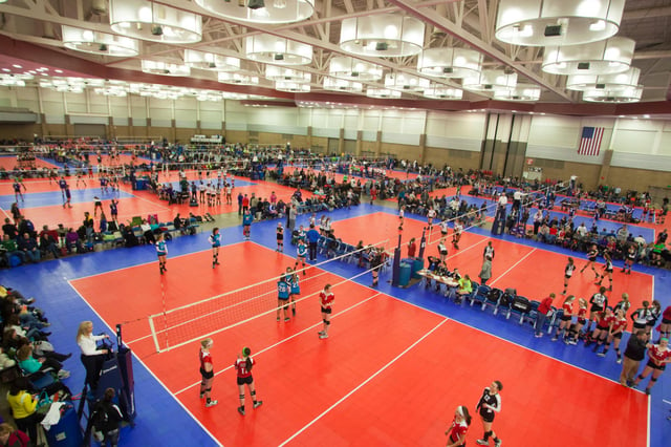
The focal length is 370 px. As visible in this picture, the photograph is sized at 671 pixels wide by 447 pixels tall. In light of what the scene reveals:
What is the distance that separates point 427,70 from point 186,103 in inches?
2551

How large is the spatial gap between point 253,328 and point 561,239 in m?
20.6

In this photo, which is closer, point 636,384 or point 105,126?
point 636,384

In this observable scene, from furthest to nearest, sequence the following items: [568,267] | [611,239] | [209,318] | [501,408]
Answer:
[611,239]
[568,267]
[209,318]
[501,408]

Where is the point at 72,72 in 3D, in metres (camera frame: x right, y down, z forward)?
(-17.93, -10.27, 24.94)

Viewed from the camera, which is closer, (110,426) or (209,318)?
(110,426)

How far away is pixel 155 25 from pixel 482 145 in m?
46.6

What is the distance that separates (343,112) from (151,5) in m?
57.3

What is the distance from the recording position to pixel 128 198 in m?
28.0

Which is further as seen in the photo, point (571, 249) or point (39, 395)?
point (571, 249)

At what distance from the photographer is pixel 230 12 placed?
8406 mm

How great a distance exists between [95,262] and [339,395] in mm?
13277

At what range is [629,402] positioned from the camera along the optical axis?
31.4 ft

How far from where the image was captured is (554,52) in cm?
1111

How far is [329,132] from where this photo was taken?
66.9 meters

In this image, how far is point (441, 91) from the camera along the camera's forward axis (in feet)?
86.6

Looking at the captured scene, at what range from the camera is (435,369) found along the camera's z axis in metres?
10.2

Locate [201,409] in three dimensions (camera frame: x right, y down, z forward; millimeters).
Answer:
(-3025, 4211, 8266)

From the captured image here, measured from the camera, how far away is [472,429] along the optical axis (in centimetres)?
830

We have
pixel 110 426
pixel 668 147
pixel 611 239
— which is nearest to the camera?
pixel 110 426

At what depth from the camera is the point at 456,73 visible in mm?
15750

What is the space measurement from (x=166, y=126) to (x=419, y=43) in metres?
67.1

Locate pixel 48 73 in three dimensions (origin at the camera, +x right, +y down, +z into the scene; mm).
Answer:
(-21538, -11222, 27438)
